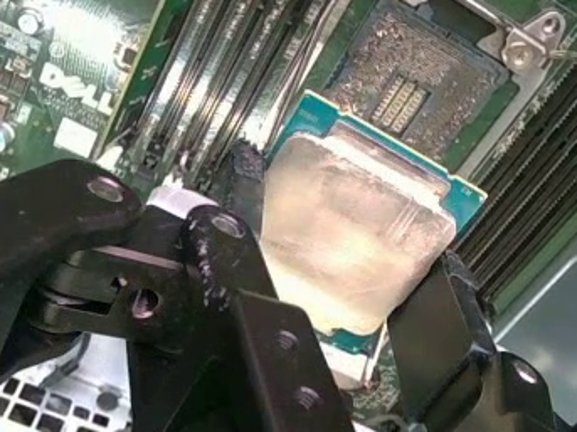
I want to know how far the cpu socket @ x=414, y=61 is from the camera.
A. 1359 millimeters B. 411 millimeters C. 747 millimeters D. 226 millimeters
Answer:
D.
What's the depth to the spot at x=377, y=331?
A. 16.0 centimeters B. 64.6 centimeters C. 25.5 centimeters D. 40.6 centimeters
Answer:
A.
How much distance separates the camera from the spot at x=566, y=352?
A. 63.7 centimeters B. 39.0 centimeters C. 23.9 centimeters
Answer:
C.
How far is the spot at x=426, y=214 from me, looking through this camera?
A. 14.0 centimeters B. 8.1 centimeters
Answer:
A.
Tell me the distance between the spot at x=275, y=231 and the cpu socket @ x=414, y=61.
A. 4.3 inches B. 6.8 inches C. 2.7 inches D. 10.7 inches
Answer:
A.
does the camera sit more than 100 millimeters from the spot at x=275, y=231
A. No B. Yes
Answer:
B.
